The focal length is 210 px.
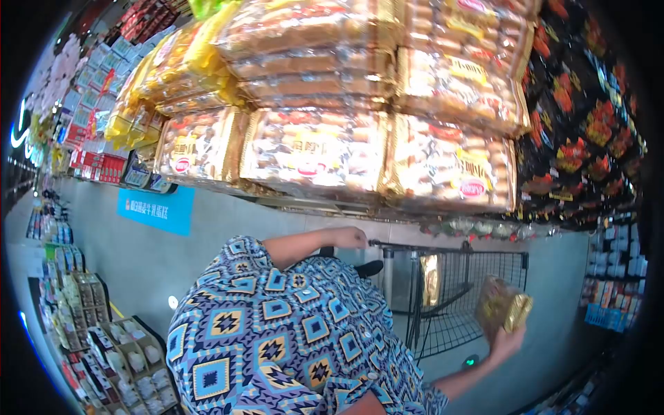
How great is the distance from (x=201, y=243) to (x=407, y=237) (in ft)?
5.344

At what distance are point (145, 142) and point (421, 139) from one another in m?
0.811

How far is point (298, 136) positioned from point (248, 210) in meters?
1.161

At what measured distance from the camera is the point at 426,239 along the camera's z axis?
4.487ft

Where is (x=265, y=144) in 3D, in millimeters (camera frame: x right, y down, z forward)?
(-152, -149, 477)

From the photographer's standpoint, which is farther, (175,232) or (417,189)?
(175,232)

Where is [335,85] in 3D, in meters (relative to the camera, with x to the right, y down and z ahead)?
(0.013, -0.254, 0.392)

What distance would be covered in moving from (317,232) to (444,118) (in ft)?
1.366

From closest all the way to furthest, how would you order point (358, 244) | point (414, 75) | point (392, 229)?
point (414, 75) → point (358, 244) → point (392, 229)

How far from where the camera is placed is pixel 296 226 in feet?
4.935

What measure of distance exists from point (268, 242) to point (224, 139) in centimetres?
26.3

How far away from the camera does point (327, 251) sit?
1454 millimetres

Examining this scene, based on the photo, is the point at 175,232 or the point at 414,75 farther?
the point at 175,232

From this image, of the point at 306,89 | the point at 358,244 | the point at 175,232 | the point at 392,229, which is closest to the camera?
the point at 306,89

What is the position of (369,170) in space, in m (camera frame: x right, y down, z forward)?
(0.084, -0.076, 0.441)

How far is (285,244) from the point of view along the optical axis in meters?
0.463

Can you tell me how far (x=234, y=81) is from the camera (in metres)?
0.395

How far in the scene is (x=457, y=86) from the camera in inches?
13.10

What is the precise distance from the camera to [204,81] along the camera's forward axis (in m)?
0.351

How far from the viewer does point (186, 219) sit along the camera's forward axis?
1639mm

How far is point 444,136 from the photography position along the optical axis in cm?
42.4

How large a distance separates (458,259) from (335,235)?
2.750 ft

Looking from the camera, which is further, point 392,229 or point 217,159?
point 392,229
